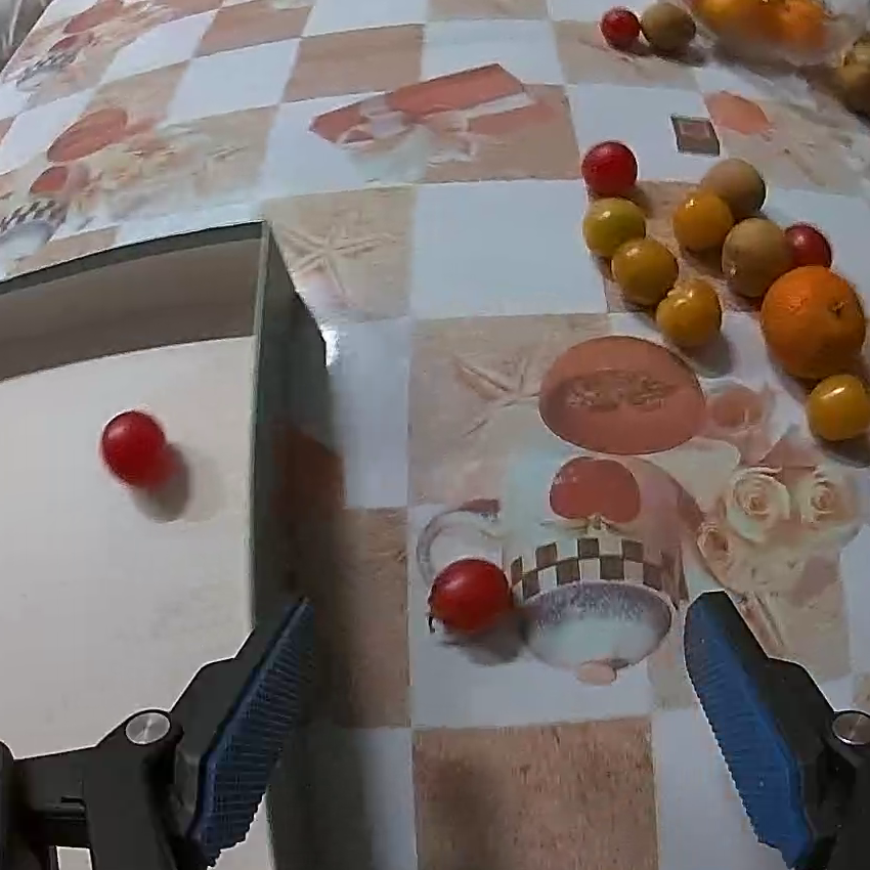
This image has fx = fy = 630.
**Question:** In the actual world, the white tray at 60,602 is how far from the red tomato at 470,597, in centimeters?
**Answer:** Roughly 13.5 centimeters.

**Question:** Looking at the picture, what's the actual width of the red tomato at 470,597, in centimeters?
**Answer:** Approximately 2.1 centimeters.

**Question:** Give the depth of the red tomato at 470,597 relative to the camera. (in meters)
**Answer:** That's 0.158 meters.

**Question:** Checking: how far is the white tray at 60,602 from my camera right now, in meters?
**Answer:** 0.163 meters from the camera.

